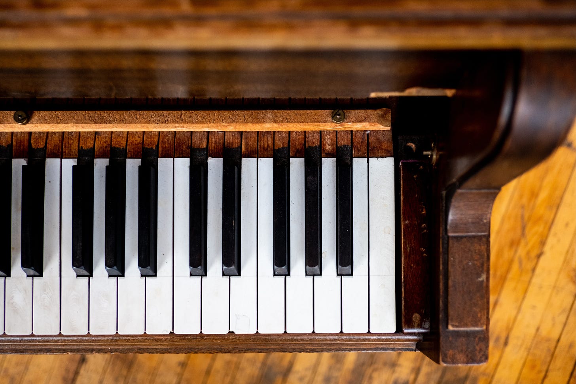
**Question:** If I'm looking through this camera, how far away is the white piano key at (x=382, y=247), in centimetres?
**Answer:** 44.6 cm

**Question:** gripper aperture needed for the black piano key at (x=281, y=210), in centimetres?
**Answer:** 1.3 cm

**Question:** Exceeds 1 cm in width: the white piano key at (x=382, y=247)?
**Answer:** yep

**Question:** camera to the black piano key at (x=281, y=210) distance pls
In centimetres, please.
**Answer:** 43.7 cm

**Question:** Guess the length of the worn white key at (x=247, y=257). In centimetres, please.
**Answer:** 14.6 cm

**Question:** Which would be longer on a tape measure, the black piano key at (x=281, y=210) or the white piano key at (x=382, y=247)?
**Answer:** the white piano key

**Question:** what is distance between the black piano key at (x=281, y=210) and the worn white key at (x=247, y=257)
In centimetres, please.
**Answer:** 4.9 cm

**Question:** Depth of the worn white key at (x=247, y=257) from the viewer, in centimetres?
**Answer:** 44.4 cm

